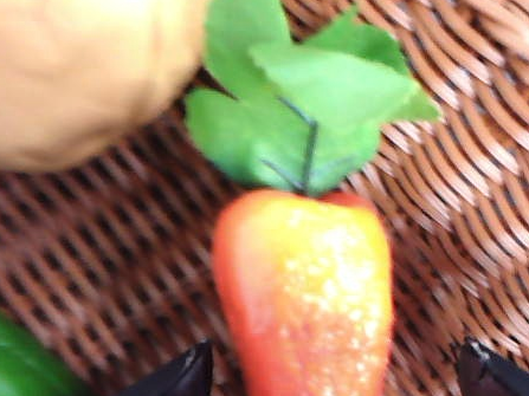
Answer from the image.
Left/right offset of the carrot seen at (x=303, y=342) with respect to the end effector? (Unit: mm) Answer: 7 millimetres left
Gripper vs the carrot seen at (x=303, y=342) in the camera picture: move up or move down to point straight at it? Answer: Up
